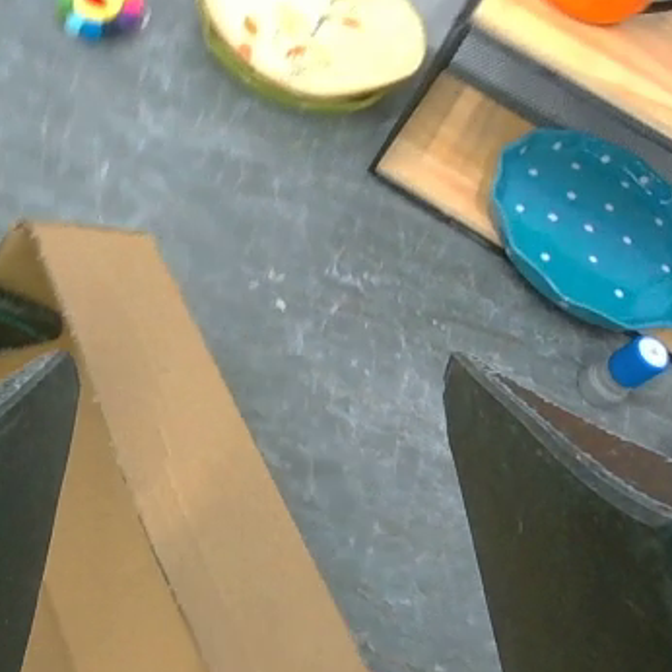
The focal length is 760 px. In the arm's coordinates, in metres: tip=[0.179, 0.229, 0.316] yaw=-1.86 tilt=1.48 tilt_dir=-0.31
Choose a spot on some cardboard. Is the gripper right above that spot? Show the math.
Cardboard: at (187, 612)
Spot straight below the gripper: (179, 526)
Error right in the picture ≈ 0.003 m
Error up in the picture ≈ -0.025 m
Picture right, in the arm's axes = (cos(yaw), sin(yaw)) = (cos(-1.86), sin(-1.86)) = (-0.285, -0.958)
Picture up, in the arm's axes = (-sin(yaw), cos(yaw)) = (0.958, -0.285)
Move = error right × picture right + error up × picture up = 0.003 × (-0.285, -0.958) + (-0.025) × (0.958, -0.285) = (-0.025, 0.004) m
New position = tip + move = (0.179, 0.229) + (-0.025, 0.004) = (0.154, 0.233) m
Length of the move = √((-0.025)² + 0.004²) = 0.025 m
Lined up (within 0.02 m)? 0.025 ≥ 0.02, so no
